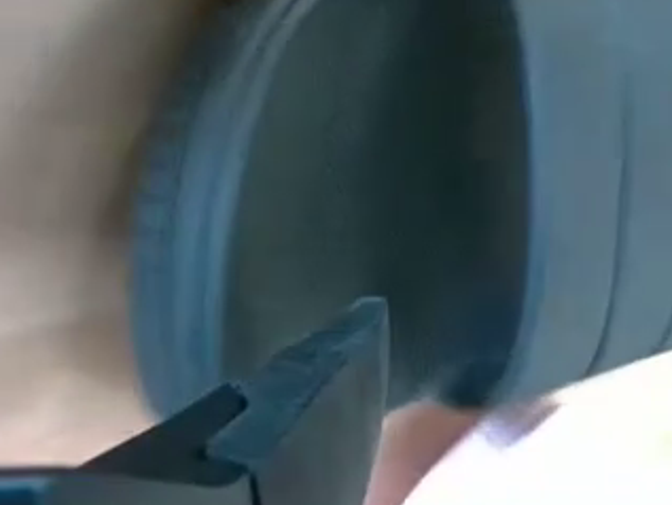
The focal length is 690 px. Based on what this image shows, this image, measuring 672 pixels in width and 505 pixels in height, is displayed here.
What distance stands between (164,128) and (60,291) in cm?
2.9

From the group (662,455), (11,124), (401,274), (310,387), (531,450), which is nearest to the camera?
(310,387)

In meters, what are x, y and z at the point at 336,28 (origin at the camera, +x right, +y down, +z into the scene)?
(0.000, -0.040, 0.123)

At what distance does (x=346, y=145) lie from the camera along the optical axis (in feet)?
0.44

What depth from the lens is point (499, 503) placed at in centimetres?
20.7

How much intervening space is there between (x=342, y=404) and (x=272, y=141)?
56mm

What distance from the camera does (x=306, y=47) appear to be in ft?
0.40

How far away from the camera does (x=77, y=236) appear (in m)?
0.11

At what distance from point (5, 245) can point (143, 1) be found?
0.132 ft

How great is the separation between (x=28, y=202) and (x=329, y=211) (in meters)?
0.05

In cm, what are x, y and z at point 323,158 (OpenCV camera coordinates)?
(-0.2, -1.8, 13.2)

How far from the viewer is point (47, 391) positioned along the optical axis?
115 mm

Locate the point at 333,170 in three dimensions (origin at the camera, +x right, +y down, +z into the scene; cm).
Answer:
(0.0, -1.6, 13.4)

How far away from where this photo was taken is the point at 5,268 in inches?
4.22

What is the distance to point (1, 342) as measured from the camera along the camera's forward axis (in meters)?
0.11

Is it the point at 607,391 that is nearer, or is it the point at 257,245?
the point at 257,245

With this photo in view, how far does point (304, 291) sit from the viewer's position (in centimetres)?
13.7

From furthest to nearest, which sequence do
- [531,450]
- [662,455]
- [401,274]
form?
[662,455], [531,450], [401,274]

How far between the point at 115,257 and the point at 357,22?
0.06 meters

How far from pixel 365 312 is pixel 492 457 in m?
0.12

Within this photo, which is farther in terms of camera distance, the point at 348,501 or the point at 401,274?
the point at 401,274

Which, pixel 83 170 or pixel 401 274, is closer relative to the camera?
pixel 83 170

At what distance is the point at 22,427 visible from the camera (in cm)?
11.4
